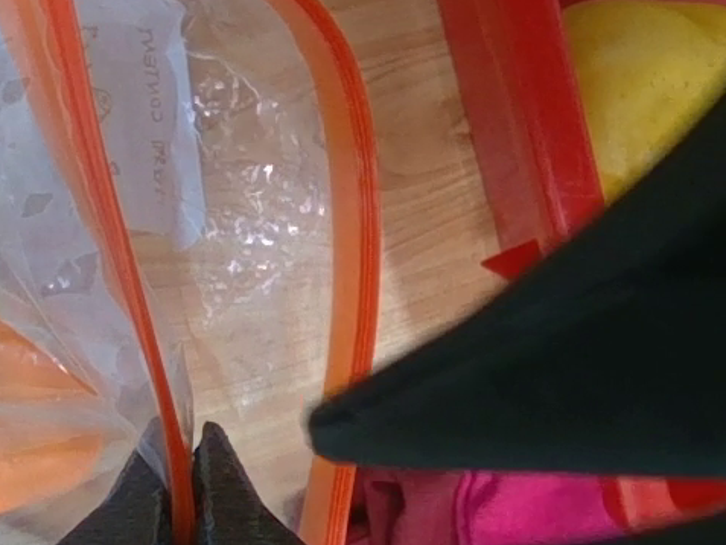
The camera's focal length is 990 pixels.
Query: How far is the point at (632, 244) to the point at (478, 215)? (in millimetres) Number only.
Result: 195
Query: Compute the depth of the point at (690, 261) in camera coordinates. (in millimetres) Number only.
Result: 123
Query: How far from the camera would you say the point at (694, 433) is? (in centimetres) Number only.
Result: 15.5
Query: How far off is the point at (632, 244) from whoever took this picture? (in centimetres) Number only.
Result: 12.8
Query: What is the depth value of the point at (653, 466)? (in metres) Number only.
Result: 0.164
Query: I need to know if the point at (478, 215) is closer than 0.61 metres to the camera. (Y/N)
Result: Y.
